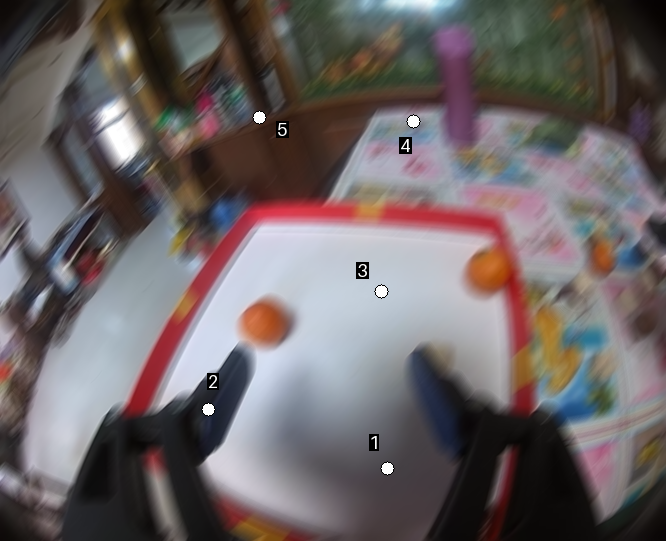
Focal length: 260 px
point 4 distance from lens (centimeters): 47.3
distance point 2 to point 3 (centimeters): 15.4
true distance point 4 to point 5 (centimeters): 115.3
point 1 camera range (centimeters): 11.4
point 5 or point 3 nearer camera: point 3
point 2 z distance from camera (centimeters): 6.8
